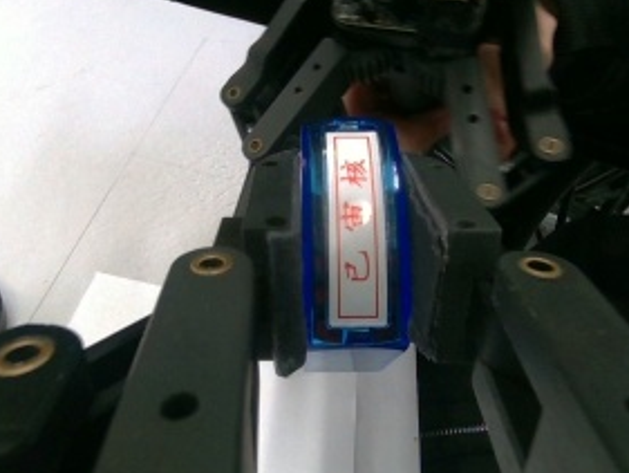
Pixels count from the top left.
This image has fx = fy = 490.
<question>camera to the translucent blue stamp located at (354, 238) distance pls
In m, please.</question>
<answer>0.100 m</answer>
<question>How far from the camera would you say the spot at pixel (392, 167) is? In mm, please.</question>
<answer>107 mm</answer>
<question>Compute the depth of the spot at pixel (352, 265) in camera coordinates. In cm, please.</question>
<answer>10.0 cm</answer>
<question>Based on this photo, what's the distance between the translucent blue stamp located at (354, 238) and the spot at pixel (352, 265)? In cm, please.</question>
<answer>0.6 cm</answer>
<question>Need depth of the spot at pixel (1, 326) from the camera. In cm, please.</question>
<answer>22.5 cm</answer>
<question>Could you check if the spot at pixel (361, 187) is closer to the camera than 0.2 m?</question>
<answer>yes</answer>
